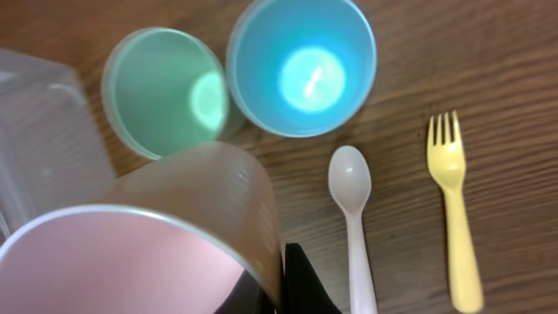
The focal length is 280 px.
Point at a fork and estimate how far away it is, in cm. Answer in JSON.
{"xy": [445, 153], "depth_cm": 20.8}
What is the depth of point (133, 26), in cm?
25.0
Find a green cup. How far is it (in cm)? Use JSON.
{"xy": [169, 110], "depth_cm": 21.1}
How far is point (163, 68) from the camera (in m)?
0.193
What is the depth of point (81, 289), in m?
0.095
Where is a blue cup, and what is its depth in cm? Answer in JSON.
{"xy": [301, 53], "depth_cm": 22.3}
